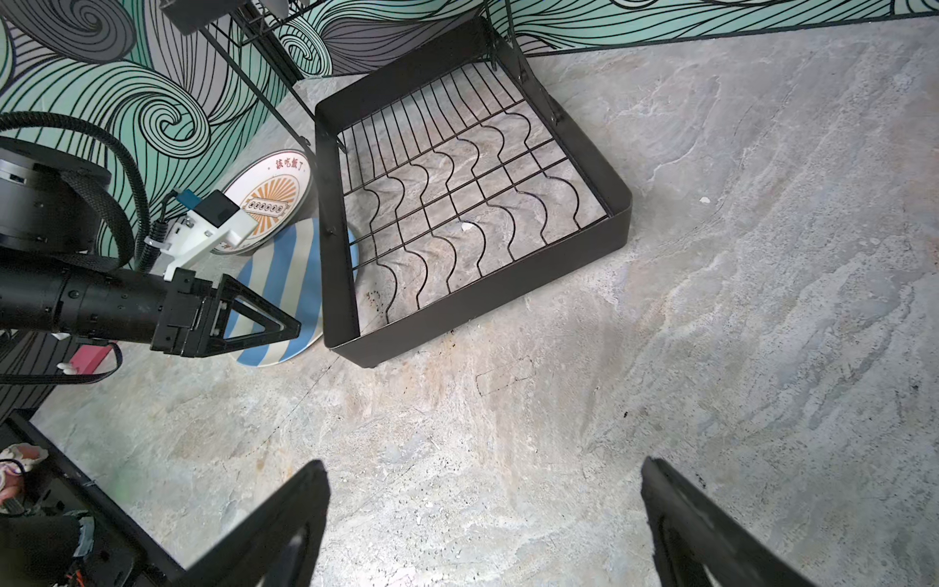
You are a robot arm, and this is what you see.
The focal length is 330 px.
What forward distance along the tool axis separates the fingertips from the black dish rack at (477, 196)? Give it in centimetres. No need to be exact.
33 cm

